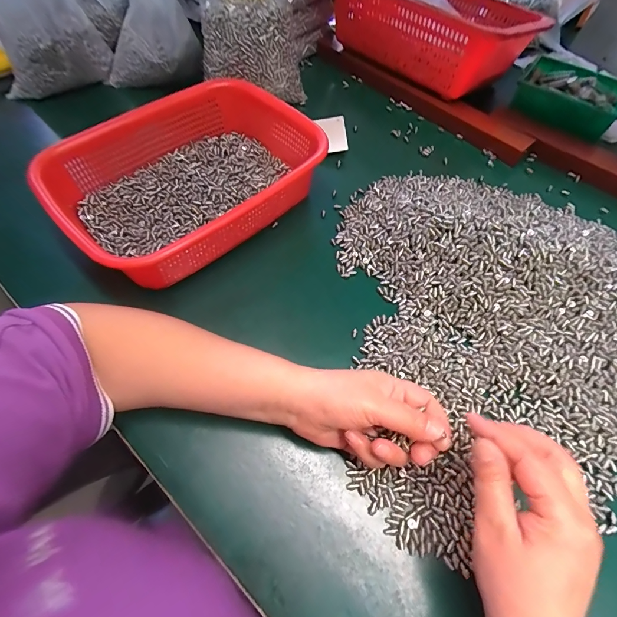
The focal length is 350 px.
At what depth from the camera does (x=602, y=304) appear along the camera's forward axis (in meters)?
0.36

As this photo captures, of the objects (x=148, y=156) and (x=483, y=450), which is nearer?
(x=483, y=450)

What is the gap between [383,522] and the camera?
0.28 metres

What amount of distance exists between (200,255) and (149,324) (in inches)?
4.32

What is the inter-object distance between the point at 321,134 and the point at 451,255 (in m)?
0.20

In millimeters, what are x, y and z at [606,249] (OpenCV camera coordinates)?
(339, -67, 398)

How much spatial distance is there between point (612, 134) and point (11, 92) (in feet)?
3.25

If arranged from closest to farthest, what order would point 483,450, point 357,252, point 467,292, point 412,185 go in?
1. point 483,450
2. point 467,292
3. point 357,252
4. point 412,185

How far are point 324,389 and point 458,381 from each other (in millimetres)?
146

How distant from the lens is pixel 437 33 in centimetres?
55.8

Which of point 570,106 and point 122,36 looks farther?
point 122,36

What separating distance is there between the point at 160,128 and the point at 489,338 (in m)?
0.47

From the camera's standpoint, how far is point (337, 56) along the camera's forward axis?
652mm

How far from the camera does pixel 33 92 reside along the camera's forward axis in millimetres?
583

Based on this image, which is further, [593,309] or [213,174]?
[213,174]

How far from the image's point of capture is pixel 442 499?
28.2 cm

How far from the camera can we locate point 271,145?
522 millimetres

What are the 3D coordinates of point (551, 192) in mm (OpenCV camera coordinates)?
(332, -158, 477)

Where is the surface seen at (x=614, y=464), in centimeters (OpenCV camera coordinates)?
(26.3, 13.4, 30.0)

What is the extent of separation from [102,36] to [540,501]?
90.9 cm

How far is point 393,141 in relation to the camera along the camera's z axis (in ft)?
1.72

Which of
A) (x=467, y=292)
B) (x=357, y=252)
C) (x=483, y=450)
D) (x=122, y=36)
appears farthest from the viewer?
(x=122, y=36)

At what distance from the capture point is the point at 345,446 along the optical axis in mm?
285
